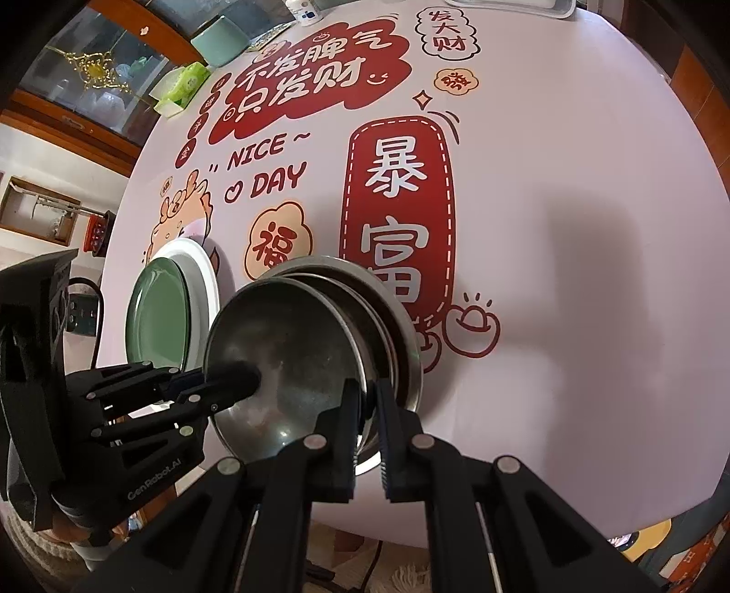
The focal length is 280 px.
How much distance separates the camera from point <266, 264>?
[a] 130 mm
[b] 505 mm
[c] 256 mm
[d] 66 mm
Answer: c
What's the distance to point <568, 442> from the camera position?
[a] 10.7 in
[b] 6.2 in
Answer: b
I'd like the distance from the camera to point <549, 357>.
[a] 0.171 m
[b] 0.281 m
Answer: a
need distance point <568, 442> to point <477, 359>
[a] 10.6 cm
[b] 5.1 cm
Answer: a
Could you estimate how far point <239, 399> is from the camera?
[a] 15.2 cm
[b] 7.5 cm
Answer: a
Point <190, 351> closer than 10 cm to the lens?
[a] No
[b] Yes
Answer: a
